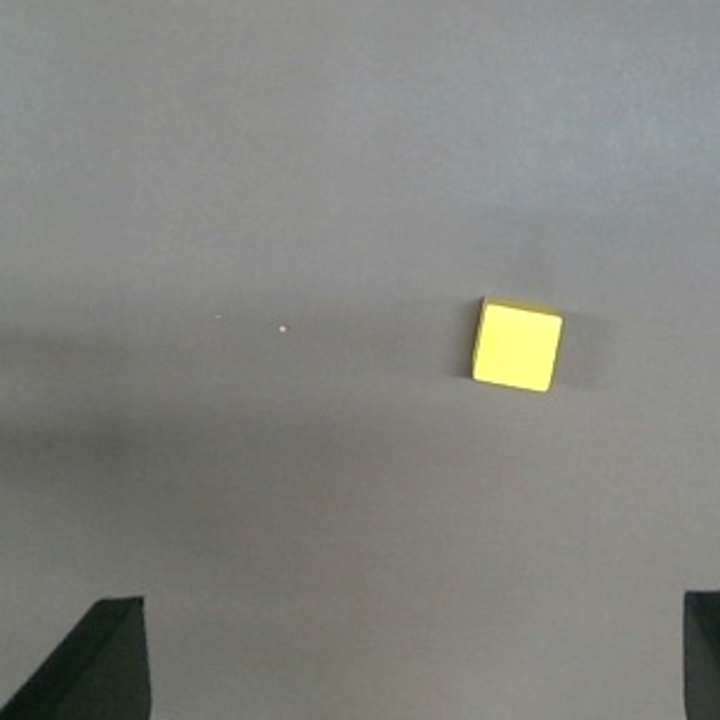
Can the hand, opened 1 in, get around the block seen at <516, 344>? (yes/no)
No

